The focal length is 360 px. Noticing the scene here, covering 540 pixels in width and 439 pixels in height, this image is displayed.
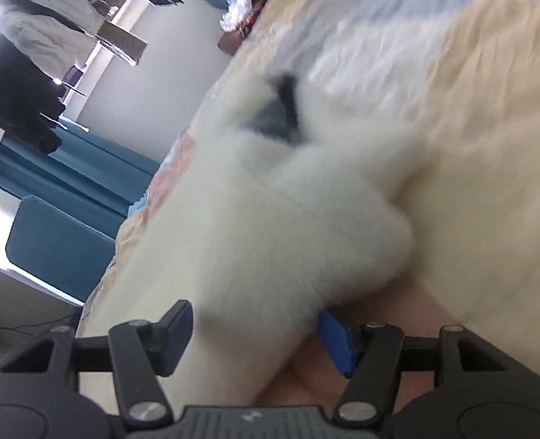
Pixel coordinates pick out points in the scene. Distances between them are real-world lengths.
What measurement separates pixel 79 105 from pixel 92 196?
588 millimetres

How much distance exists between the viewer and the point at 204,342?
5.02 inches

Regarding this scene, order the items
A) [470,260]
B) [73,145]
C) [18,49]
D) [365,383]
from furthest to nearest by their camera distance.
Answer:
1. [73,145]
2. [18,49]
3. [470,260]
4. [365,383]

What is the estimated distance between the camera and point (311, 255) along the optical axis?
4.56 inches

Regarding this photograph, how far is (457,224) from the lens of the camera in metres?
0.122

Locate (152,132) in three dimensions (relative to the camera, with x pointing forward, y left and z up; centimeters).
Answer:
(217.8, 75.5, 56.9)

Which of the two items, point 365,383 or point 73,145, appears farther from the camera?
point 73,145

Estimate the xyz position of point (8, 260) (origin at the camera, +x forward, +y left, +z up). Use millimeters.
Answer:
(1354, 1238, -194)

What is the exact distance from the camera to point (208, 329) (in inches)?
5.00

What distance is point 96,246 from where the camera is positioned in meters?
1.397

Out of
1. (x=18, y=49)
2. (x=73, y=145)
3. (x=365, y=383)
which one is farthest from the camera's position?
(x=73, y=145)

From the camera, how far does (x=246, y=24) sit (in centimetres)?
158.8

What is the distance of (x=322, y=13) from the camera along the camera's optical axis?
1.192 ft

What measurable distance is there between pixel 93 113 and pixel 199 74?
727 millimetres

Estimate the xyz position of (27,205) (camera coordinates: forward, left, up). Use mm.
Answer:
(1260, 1024, 65)

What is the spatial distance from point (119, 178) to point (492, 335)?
88.56 inches

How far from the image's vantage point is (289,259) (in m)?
0.118

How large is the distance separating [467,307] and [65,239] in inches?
61.45

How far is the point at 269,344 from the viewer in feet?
0.401

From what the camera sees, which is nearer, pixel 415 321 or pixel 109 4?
pixel 415 321

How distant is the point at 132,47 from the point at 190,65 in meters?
0.676

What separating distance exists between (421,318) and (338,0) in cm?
36.3

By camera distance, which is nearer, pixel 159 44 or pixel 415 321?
pixel 415 321
